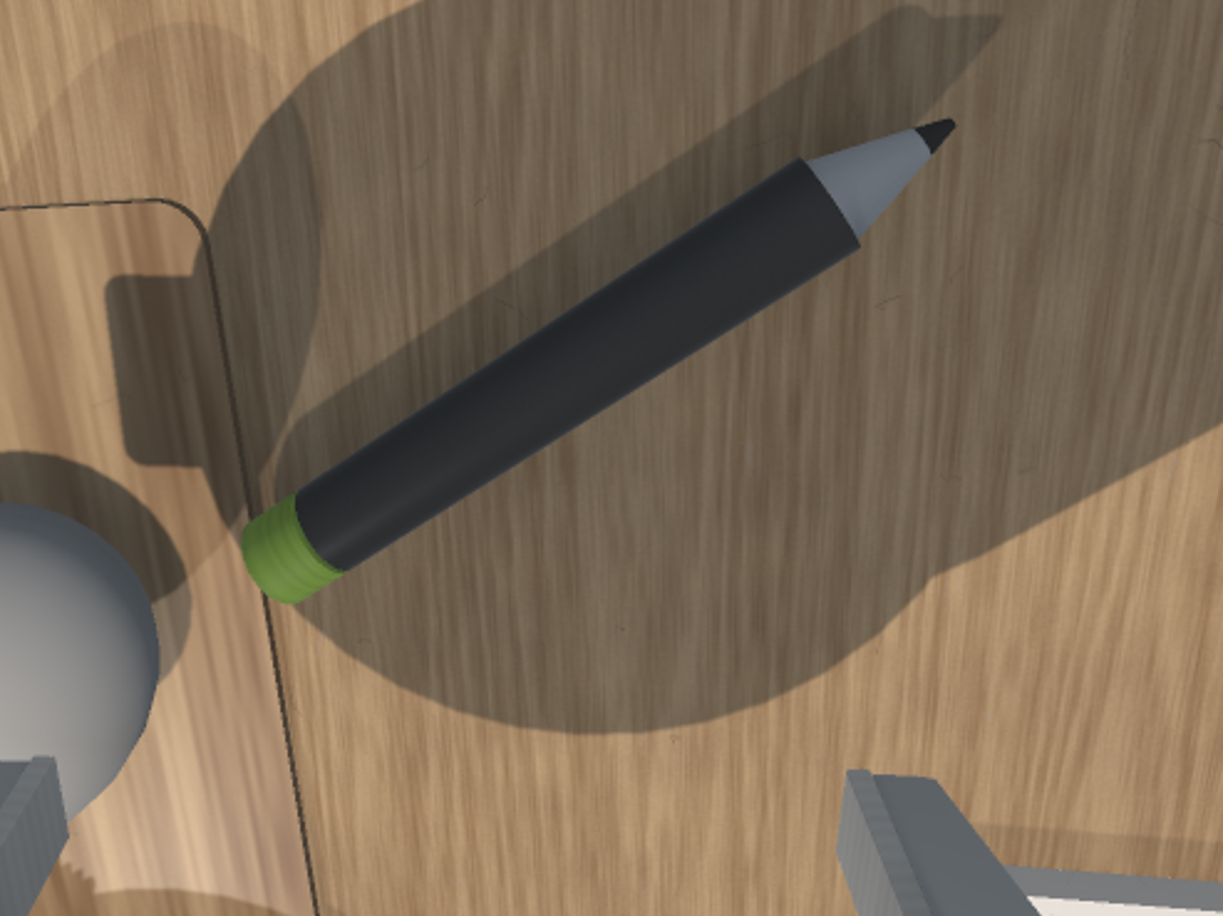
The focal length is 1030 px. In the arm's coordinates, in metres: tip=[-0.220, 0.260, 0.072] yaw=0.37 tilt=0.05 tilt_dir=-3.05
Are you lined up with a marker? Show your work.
Marker: at (584, 361)
Where the gripper would land: (514, 407)
Gap right in the image ≈ 0.012 m
Gap up in the image ≈ 0.008 m
Image right, in the arm's axes = (cos(yaw), sin(yaw)) = (cos(0.37), sin(0.37)) = (0.932, 0.362)
Image up, in the arm's axes = (-sin(yaw), cos(yaw)) = (-0.362, 0.932)
Move = gap right × image right + gap up × image up = 0.012 × (0.932, 0.362) + 0.008 × (-0.362, 0.932) = (0.008, 0.012) m
Target = tip + move = (-0.220, 0.260) + (0.008, 0.012) = (-0.212, 0.272) m
Distance to move = √(0.008² + 0.012²) = 0.014 m
Lined up (within 0.02 m)? 0.014 < 0.02, so yes
